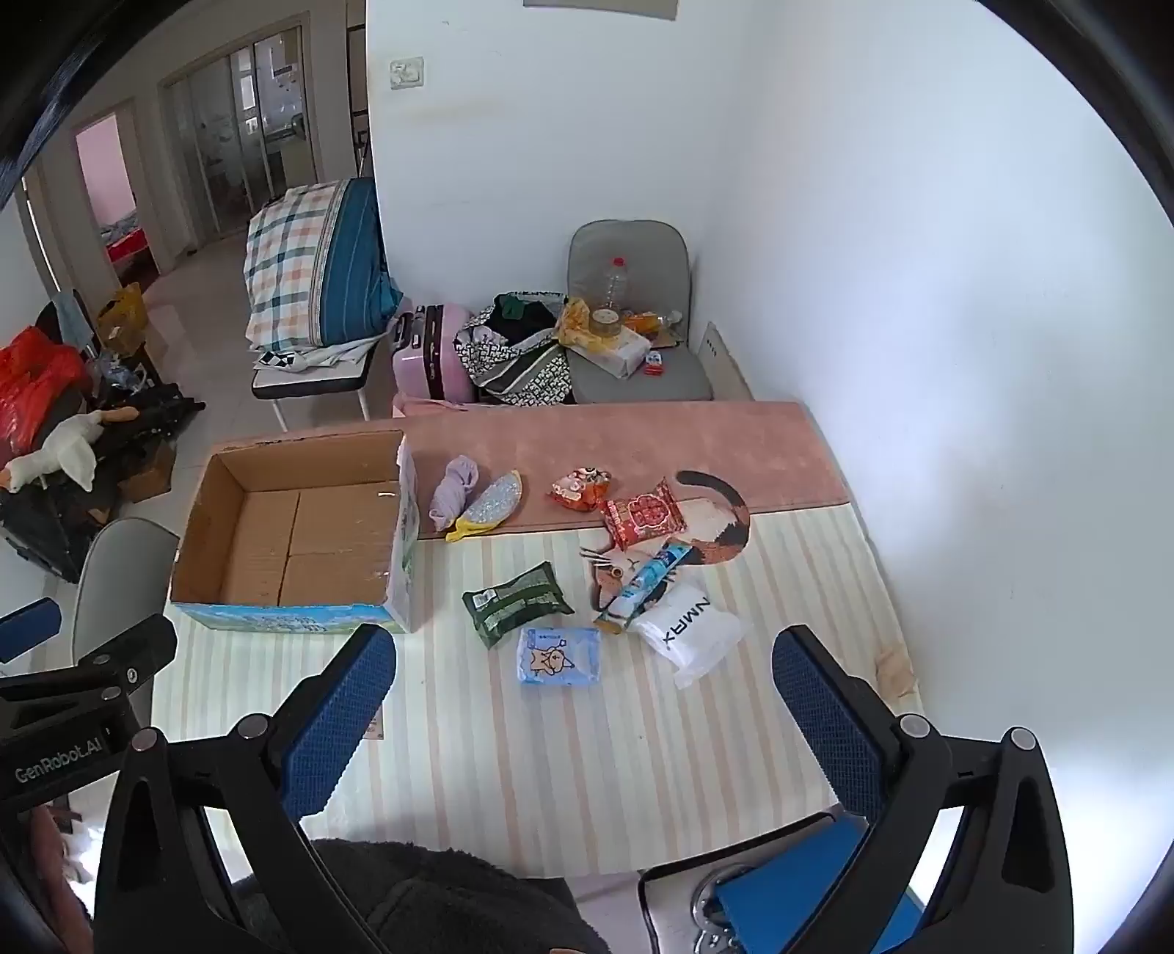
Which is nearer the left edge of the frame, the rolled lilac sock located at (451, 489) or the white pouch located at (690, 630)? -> the rolled lilac sock
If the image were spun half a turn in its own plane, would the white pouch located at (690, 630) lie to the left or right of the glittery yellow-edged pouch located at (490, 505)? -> left
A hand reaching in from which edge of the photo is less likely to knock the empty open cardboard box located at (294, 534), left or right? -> right
